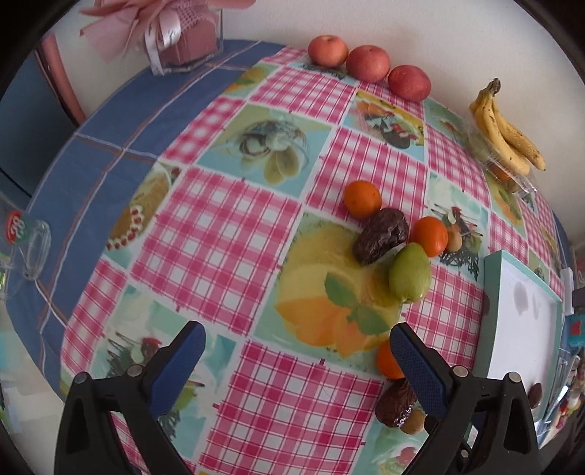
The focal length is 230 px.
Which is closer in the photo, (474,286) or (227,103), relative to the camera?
(474,286)

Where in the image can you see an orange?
(388, 360)

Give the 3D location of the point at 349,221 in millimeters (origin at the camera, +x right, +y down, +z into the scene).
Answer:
(49, -33, 200)

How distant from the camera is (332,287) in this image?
0.594ft

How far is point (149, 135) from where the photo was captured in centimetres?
20.9

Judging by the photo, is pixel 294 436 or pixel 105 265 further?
pixel 105 265

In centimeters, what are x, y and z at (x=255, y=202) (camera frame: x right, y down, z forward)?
(-3.6, -4.9, 19.4)

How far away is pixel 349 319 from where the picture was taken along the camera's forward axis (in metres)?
0.17

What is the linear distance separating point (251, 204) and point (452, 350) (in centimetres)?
24.6

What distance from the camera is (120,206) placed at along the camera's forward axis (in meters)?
0.18

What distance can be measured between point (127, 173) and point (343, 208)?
0.24 m

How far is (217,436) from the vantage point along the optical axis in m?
0.13

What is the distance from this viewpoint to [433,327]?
18.0 centimetres

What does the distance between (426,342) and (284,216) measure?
0.579 feet

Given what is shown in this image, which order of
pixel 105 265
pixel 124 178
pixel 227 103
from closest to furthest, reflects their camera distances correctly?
pixel 105 265 → pixel 124 178 → pixel 227 103

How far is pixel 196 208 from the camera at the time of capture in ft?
0.61

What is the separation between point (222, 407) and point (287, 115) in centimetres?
30.5

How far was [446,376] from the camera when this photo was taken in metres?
0.06
